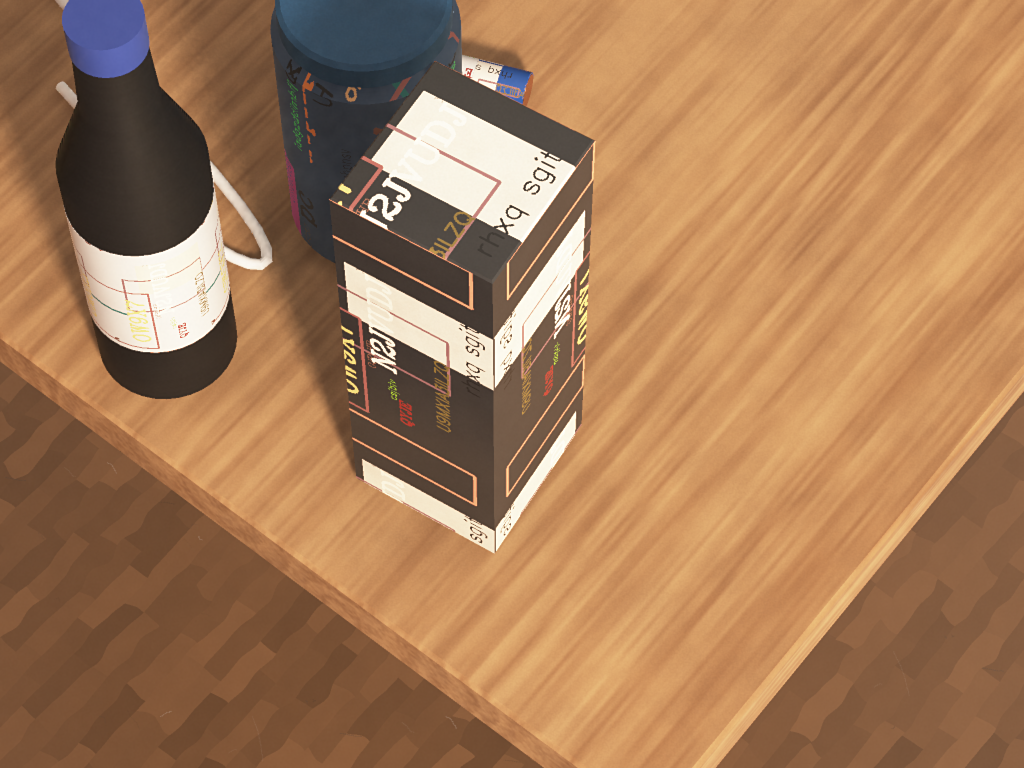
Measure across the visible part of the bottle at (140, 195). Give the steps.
Real span ~ 5.8 cm
Edge pixels: (65, 208), (213, 184)
Span in pixels = sqrt((213 - 65)**2 + (208 - 184)**2) = 150 px
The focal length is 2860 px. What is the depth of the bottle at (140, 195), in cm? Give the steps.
Depth = focal length * real span / span in pixels = 2860 * 5.8 / 150 = 110.6 cm
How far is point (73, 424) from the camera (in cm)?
217.9
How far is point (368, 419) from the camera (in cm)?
115.3
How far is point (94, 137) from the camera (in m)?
1.08
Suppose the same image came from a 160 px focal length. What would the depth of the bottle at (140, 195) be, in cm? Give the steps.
Depth = focal length * real span / span in pixels = 160 * 5.8 / 150 = 6.2 cm
